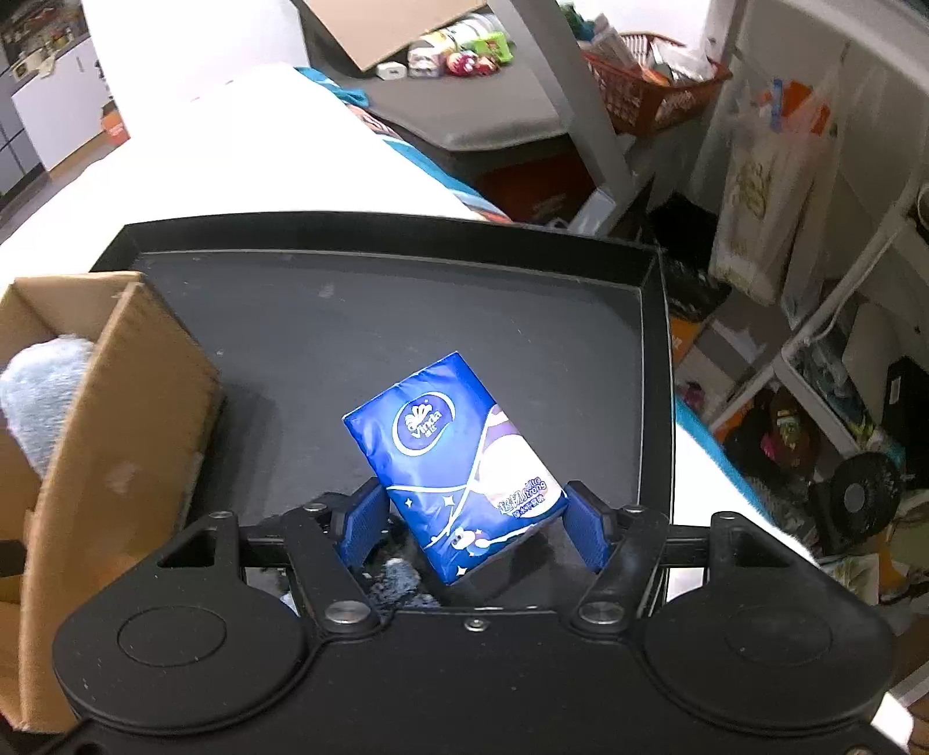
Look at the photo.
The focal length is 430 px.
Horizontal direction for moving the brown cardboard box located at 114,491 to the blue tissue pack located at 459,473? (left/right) right
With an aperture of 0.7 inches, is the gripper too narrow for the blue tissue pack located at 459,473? yes
